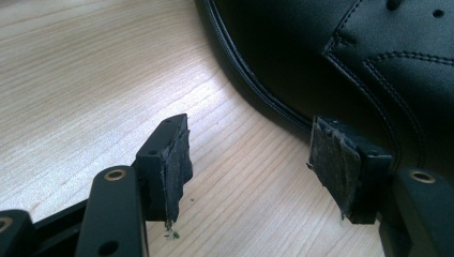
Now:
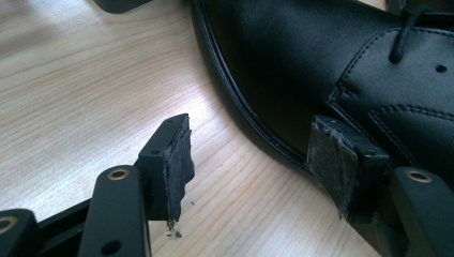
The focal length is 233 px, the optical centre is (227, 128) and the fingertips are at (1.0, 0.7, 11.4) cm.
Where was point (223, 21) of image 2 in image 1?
out of view
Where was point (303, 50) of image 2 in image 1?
[301, 3]
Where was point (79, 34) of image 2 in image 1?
out of view
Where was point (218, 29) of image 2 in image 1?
out of view
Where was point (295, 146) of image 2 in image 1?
[294, 107]
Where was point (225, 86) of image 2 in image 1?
[223, 47]
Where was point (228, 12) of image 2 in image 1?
out of view
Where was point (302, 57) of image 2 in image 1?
[300, 9]
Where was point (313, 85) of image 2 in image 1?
[309, 37]
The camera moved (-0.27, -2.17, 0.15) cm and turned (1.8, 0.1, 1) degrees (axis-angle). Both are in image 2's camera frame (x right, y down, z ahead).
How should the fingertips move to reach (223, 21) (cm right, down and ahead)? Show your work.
Match in image 1: out of view, so can't triangulate
Depth by eye ≈ 14.4 cm
Right of the camera = (x - centre x) · depth / focal length = (223 - 227) · 14.4 / 233 = -0.2 cm
Down from the camera = (y - centre y) · depth / focal length = (21 - 128) · 14.4 / 233 = -6.6 cm
Offset = (right, down, depth) - fingertips = (-0.2, -6.6, 14.4) - (1.0, 0.7, 11.4) = (-1.2, -7.3, 3.0) cm
Between the fingers? no
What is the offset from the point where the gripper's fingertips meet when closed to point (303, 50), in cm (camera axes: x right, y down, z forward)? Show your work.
Match in image 1: (301, 3)
Lens distortion: small
Without the rotation = (301, 3) rotated by (-1.8, -0.1, -1) degrees = (297, 11)
Disparity in y = 11 - 50 = -39 px
Pixels from centre = 11 - 128 = -117 px
Depth = (focal length · move down - pixels from centre · move ahead) / disparity = (233 · (-2.17) - (-117) · 0.15) / (-39) = (-505.61 - (-17.55)) / (-39) = -488.06 / (-39) = 12.5 cm
Right of the camera = (x - centre x) · depth / focal length = (303 - 227) · 12.5 / 233 = 4.1 cm
Down from the camera = (y - centre y) · depth / focal length = (50 - 128) · 12.5 / 233 = -4.2 cm
Offset = (right, down, depth) - fingertips = (4.1, -4.2, 12.5) - (1.0, 0.7, 11.4) = (3.1, -4.9, 1.1) cm
Between the fingers? no
